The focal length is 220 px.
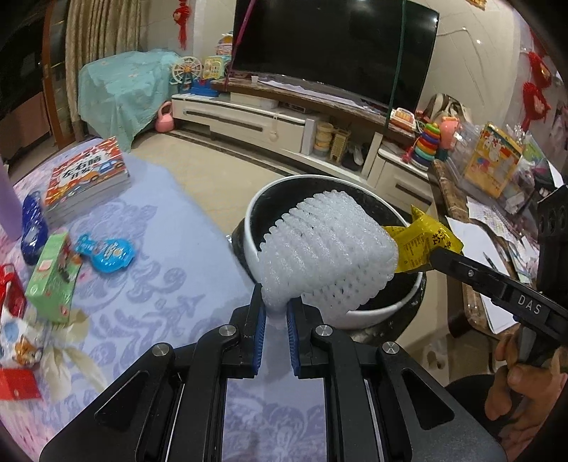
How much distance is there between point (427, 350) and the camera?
355mm

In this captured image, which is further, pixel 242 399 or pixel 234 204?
pixel 234 204

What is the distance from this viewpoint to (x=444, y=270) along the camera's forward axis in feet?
0.404

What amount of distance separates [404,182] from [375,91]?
50.5 cm

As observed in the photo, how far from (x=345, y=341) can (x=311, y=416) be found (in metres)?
0.107

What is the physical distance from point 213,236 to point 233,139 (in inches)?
54.65

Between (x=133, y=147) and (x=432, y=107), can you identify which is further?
(x=133, y=147)

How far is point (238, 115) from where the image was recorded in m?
1.193

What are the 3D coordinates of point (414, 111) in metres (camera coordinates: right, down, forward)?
(0.729, -0.633, 0.822)

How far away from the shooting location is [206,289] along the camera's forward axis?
0.583 ft

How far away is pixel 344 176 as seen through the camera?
1.084 m

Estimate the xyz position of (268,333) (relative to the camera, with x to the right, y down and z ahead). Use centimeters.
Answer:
(-0.4, 7.8, 16.0)

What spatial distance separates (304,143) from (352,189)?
944 millimetres

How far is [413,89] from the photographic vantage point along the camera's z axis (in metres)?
0.742

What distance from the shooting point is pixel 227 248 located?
20.9cm

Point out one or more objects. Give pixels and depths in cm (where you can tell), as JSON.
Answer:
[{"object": "white bin", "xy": [359, 313]}, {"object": "white foam net sleeve", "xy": [327, 249]}, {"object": "lilac-clothed worktop", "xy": [149, 277], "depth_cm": 17.9}, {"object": "book", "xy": [87, 178]}, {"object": "green carton", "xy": [53, 274]}, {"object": "blue packet", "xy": [107, 251], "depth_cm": 18.0}]

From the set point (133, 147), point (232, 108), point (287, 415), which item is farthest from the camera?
point (133, 147)

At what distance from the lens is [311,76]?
3.298 ft
